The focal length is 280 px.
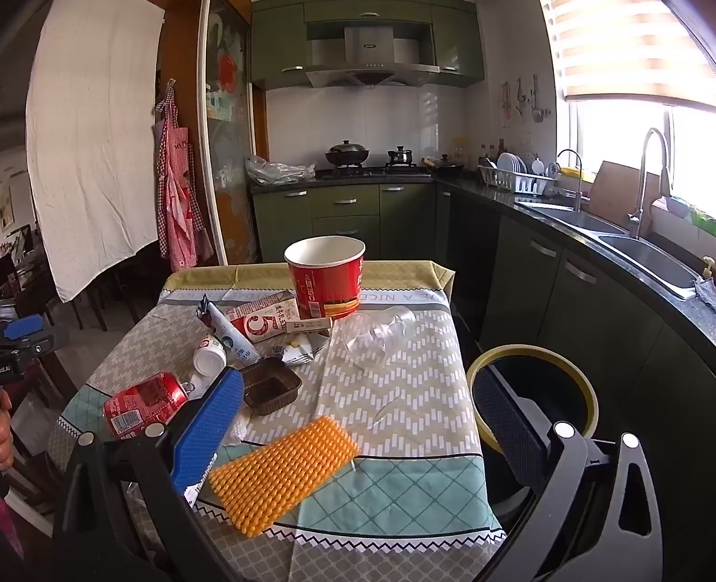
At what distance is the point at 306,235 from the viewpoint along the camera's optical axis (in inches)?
77.17

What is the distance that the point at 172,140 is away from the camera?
41.79 inches

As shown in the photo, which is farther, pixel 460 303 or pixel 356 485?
pixel 460 303

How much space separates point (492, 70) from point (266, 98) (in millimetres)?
1854

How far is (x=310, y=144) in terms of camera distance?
2.125m

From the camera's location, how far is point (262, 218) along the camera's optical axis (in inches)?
74.32

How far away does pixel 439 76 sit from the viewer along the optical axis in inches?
65.07

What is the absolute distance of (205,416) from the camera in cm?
7.6

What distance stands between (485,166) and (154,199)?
189.3 cm

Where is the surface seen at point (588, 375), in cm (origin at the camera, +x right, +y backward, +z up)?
(62.4, -54.6, -22.7)

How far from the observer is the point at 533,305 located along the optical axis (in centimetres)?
84.1

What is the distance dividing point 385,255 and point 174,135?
5.303 feet

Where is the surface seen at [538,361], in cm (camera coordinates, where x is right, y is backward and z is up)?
(32.4, -41.9, -12.4)

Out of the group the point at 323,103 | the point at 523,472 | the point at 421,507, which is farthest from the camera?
the point at 323,103

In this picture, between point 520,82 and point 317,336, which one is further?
point 520,82

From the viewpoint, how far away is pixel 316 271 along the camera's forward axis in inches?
15.81

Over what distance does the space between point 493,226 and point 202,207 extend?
141.8 cm
